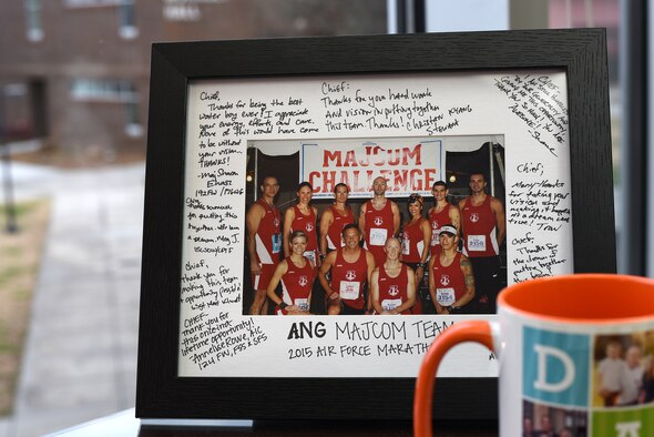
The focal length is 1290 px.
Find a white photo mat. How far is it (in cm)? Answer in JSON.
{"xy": [358, 120], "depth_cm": 83.6}
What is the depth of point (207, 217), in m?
0.834
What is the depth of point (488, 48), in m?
0.824
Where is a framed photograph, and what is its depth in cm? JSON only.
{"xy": [359, 145], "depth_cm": 83.6}
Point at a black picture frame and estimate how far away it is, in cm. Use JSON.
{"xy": [346, 62], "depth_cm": 83.2}
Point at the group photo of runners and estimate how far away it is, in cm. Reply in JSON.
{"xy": [376, 242], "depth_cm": 82.4}
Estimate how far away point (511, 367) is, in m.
0.655
